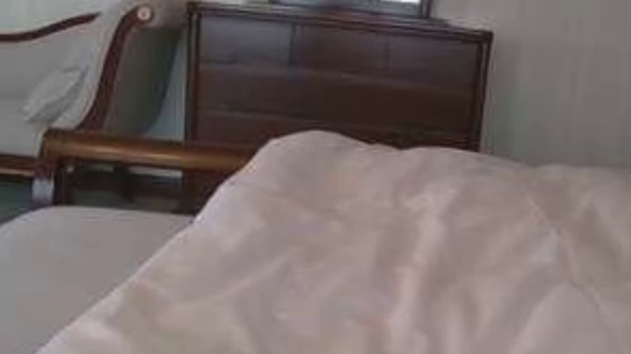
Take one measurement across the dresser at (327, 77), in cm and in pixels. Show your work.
True size ≈ 112.0 cm
Edges: (189, 73), (485, 82)
Size in pixels = √((485 - 189)² + (82 - 73)²) = 296 px
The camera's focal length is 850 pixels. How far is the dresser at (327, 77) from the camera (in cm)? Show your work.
Depth = focal length × true size / size in pixels = 850 × 112.0 / 296 = 321.6 cm
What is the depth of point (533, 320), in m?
0.81
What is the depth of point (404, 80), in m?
3.21
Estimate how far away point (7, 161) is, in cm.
296.7
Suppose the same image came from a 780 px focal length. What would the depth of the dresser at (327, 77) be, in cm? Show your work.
Depth = focal length × true size / size in pixels = 780 × 112.0 / 296 = 295.1 cm
